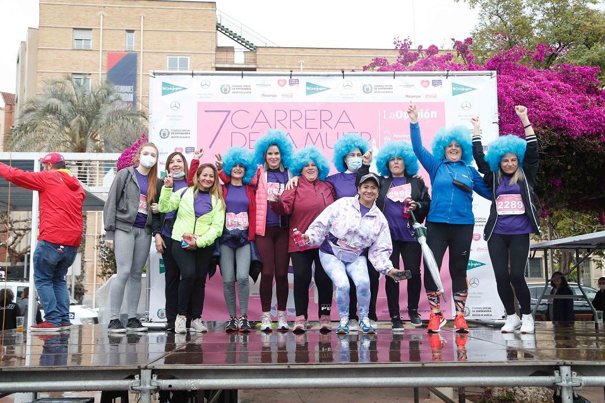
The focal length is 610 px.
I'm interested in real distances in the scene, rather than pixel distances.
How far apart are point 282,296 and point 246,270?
476mm

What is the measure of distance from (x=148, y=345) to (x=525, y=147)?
3.95 metres

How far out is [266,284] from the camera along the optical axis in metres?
6.22

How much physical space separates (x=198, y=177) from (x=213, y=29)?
110ft

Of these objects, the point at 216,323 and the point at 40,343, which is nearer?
the point at 40,343

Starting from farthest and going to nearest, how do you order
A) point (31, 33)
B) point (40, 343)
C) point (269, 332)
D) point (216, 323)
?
point (31, 33)
point (216, 323)
point (269, 332)
point (40, 343)

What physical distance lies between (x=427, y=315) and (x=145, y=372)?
4941mm

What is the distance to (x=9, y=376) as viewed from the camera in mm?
3661

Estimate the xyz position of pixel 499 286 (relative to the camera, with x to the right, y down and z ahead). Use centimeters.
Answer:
(191, 82, 595)

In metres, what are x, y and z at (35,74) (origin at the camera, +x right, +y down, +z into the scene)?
(-16.15, -7.72, 36.95)

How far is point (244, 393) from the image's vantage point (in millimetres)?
12091

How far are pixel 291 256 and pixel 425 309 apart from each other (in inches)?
101

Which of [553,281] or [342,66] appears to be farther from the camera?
[342,66]

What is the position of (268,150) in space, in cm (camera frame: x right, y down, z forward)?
(-35, -53, 632)

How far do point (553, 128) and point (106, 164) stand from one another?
9371mm

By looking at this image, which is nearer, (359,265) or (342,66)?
(359,265)

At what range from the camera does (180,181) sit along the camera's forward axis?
646 cm

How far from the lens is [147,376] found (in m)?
3.59

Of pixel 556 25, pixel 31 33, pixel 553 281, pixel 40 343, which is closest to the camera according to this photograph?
pixel 40 343

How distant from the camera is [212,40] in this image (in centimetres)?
3749

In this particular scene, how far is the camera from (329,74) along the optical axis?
798 cm

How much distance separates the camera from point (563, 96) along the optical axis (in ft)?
34.0

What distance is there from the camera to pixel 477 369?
3727 mm
